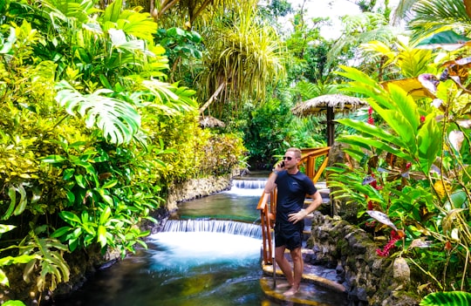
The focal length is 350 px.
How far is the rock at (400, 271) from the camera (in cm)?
200.2
